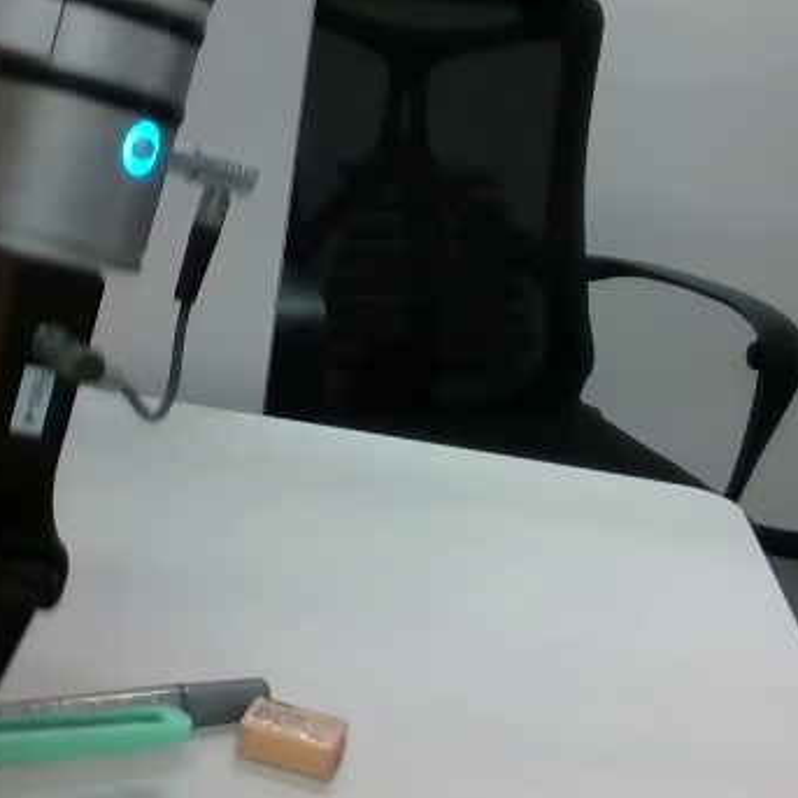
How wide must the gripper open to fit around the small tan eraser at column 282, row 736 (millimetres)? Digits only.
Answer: 19
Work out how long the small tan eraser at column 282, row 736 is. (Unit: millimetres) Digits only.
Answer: 34
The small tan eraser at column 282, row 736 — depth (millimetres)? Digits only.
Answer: 453
